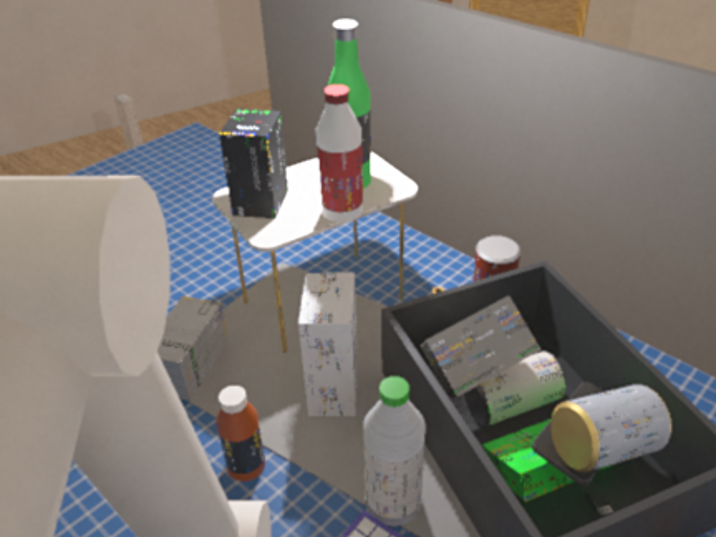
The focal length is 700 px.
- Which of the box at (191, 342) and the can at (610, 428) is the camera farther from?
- the box
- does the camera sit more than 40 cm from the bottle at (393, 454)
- yes
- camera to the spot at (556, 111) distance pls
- 123.7 cm
